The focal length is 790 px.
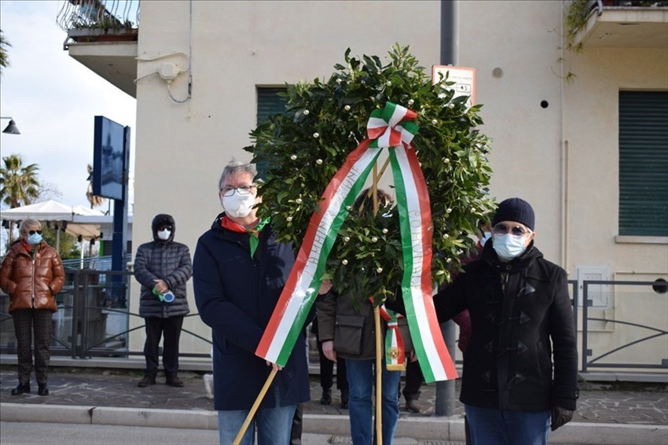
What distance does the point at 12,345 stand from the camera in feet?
35.8

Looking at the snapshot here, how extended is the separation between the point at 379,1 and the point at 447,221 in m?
7.79

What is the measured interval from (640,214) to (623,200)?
31cm

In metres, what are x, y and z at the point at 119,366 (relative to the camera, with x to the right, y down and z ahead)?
(-2.86, 1.93, 10.60)

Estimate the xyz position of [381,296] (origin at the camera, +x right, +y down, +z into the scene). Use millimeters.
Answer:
(249, 388, 4152)

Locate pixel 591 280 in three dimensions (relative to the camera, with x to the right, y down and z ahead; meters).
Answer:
(3.35, 0.75, 10.32)

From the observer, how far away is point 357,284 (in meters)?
4.14

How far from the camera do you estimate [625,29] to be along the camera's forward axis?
34.4 feet

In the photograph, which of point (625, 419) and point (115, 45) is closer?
point (625, 419)

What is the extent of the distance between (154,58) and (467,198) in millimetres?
8468

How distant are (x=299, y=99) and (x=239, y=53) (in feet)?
24.9

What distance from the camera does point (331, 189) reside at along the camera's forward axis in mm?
4184

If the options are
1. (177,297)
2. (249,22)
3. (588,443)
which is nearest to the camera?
(588,443)

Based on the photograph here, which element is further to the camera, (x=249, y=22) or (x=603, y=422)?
(x=249, y=22)

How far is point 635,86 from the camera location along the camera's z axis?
11.1 meters

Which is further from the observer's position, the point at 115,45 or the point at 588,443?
the point at 115,45

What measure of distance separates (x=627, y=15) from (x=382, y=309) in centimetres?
655

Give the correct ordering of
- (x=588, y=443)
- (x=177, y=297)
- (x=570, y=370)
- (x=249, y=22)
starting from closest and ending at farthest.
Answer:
(x=570, y=370)
(x=588, y=443)
(x=177, y=297)
(x=249, y=22)

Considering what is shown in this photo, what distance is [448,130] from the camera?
13.3ft

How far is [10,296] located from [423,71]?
6.31 meters

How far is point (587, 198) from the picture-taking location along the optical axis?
36.3 feet

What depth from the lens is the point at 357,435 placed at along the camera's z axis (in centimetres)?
569

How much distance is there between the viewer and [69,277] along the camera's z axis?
35.3 feet
